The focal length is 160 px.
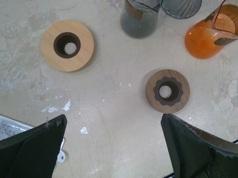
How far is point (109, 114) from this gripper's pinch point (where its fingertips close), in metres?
0.234

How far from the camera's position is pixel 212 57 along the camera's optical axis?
1.260ft

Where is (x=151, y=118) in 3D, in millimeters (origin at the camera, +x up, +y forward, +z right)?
(-70, 376, 79)

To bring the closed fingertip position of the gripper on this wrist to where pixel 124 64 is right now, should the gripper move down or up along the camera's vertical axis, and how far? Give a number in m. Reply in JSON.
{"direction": "up", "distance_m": 0.086}

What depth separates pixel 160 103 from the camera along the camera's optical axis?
0.351 m

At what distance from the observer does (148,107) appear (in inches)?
14.89

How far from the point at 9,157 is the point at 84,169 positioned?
333 mm

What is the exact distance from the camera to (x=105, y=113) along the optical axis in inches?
14.91

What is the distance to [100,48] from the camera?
1.278 feet

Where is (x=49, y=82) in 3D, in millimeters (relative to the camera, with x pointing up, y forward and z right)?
(16, 386, -163)

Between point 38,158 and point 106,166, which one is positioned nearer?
point 38,158

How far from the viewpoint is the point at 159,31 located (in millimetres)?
390

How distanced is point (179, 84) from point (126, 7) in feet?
0.642

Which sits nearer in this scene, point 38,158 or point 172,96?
point 38,158

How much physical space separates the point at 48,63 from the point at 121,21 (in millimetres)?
195

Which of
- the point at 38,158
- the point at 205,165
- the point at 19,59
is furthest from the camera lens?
the point at 19,59

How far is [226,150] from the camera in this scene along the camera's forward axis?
69mm

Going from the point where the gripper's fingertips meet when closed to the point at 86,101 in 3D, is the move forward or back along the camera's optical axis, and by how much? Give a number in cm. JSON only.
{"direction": "forward", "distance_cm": 23.3}

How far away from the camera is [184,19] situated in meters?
0.392

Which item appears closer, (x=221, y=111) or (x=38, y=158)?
(x=38, y=158)

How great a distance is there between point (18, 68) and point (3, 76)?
0.040m

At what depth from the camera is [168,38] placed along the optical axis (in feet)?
1.276

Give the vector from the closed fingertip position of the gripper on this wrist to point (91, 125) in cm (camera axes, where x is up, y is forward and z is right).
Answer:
(-5.9, 22.9, -6.3)

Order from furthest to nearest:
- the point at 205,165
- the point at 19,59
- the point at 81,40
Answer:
the point at 19,59 → the point at 81,40 → the point at 205,165

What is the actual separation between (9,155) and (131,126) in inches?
12.41

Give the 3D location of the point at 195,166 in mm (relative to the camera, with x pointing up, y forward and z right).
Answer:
(-45, 91, 45)

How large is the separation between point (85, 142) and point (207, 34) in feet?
1.145
